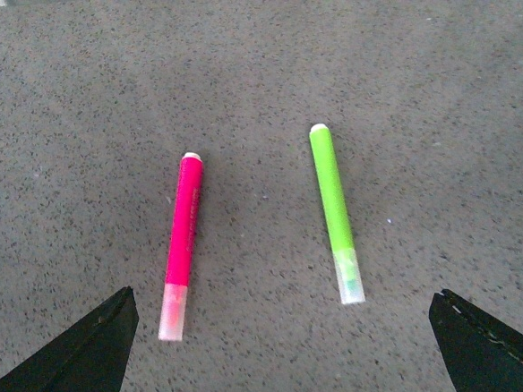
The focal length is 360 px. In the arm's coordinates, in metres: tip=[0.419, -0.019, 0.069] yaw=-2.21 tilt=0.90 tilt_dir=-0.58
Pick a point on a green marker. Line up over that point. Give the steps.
Green marker: pixel (349, 281)
Going straight down, the gripper lands at: (272, 333)
Error right in the picture ~ 0.050 m
Error up in the picture ~ 0.032 m
Picture right, in the arm's axes = (cos(yaw), sin(yaw)) = (cos(-2.21), sin(-2.21)) = (-0.597, -0.803)
Picture up, in the arm's axes = (-sin(yaw), cos(yaw)) = (0.803, -0.597)
Move = error right * picture right + error up * picture up = 0.050 * (-0.597, -0.803) + 0.032 * (0.803, -0.597) = (-0.004, -0.059) m
Goal = tip + move = (0.419, -0.019) + (-0.004, -0.059) = (0.415, -0.078) m
Length of the move = sqrt((-0.004)**2 + (-0.059)**2) = 0.059 m
Lined up before the move (within 0.02 m)? 0.059 >= 0.02, so no
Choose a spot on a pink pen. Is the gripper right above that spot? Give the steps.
Pink pen: pixel (192, 166)
Going straight down, the gripper lands at: (272, 333)
Error right in the picture ~ -0.057 m
Error up in the picture ~ 0.113 m
Picture right, in the arm's axes = (cos(yaw), sin(yaw)) = (cos(-2.21), sin(-2.21)) = (-0.597, -0.803)
Picture up, in the arm's axes = (-sin(yaw), cos(yaw)) = (0.803, -0.597)
Move = error right * picture right + error up * picture up = -0.057 * (-0.597, -0.803) + 0.113 * (0.803, -0.597) = (0.125, -0.022) m
Goal = tip + move = (0.419, -0.019) + (0.125, -0.022) = (0.544, -0.041) m
Length of the move = sqrt(0.125**2 + (-0.022)**2) = 0.127 m
Lined up (within 0.02 m)? 0.127 >= 0.02, so no
